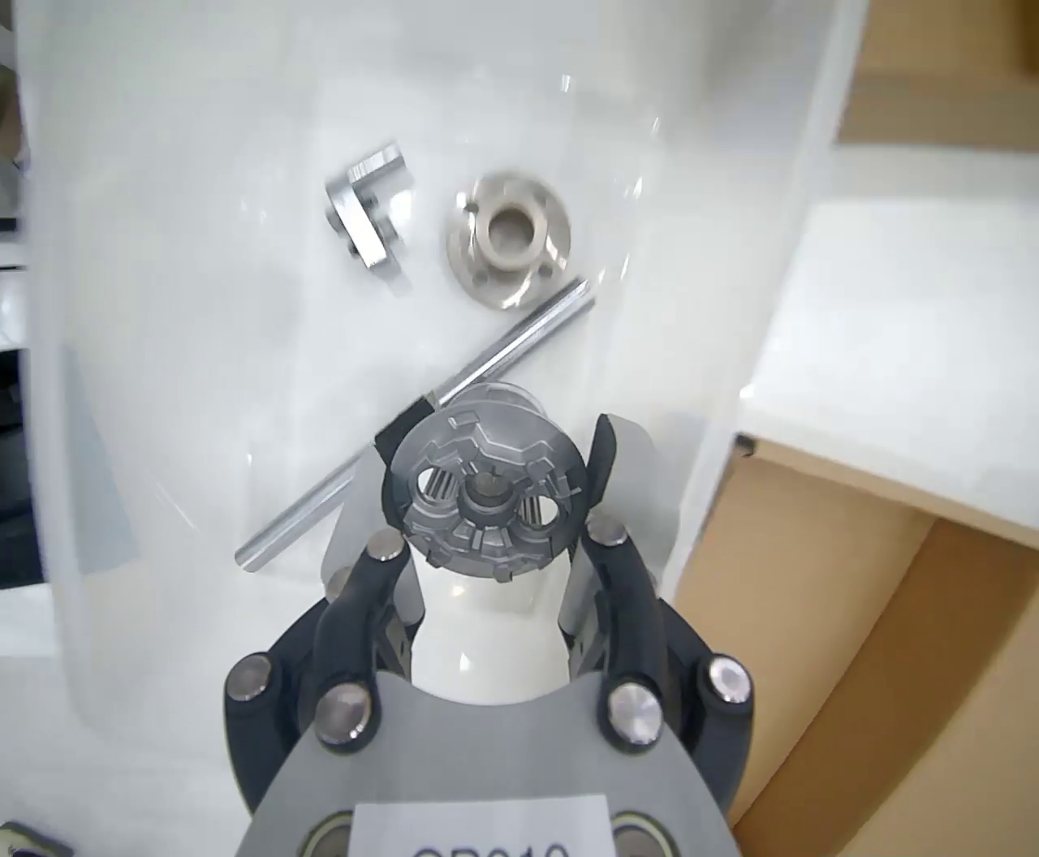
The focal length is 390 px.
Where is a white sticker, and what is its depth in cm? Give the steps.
Position in the image: (479, 829)
Opposite edges: (352, 825), (610, 825)
Span in pixels = 610 - 352 = 258 px
Real span ≈ 3.2 cm
Distance from the camera = focal length · real span / span in pixels = 390 · 3.2 / 258 = 4.8 cm
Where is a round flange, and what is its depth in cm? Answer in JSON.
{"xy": [507, 239], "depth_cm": 17.9}
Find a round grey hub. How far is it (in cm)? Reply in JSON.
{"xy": [487, 496], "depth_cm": 11.3}
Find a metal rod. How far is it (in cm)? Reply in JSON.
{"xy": [519, 333], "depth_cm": 19.5}
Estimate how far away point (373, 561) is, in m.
0.086
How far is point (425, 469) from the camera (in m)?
0.108
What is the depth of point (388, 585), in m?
0.081
